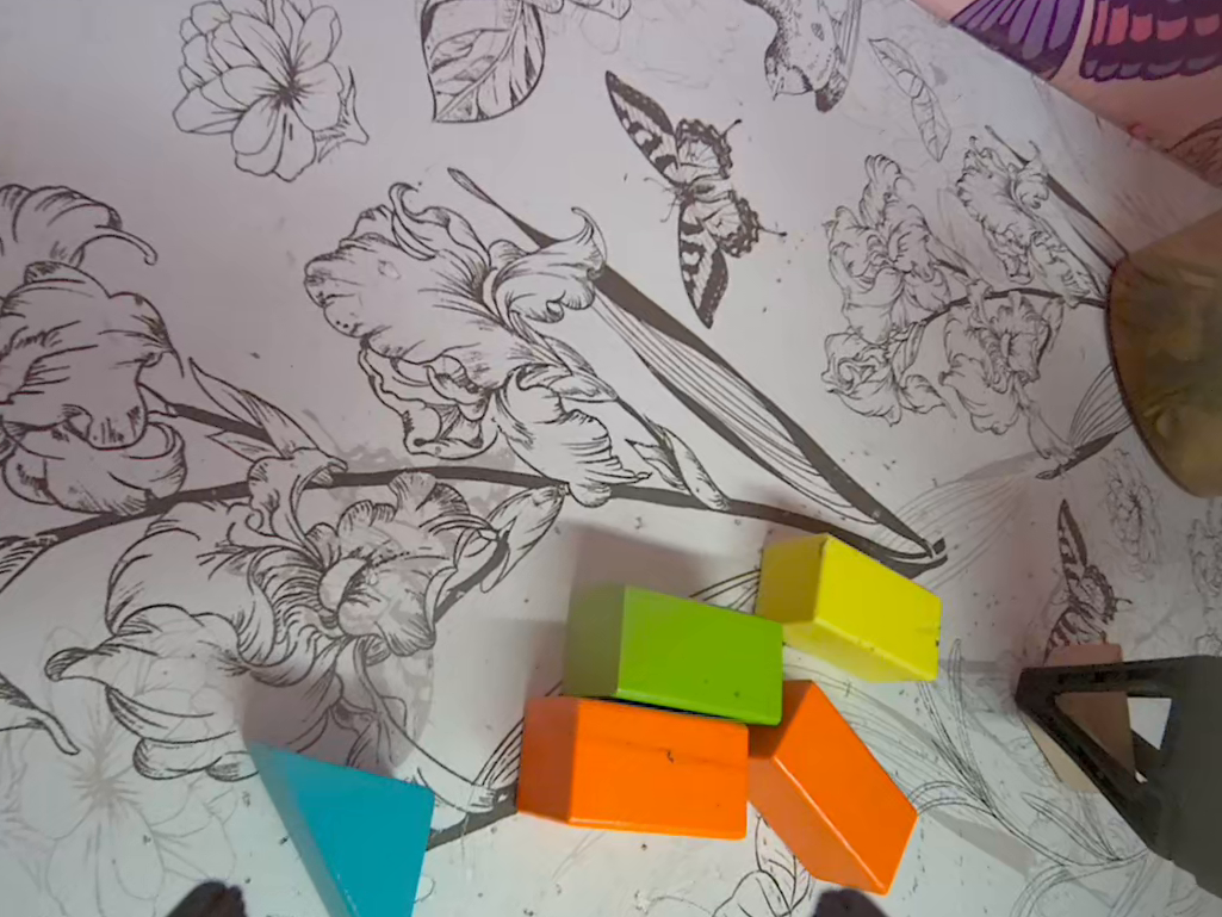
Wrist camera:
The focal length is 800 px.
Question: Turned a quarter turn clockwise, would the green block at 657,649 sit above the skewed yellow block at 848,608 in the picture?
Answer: yes

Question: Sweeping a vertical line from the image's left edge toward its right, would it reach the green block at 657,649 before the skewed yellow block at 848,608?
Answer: yes

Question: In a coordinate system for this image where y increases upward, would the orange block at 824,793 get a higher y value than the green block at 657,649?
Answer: no

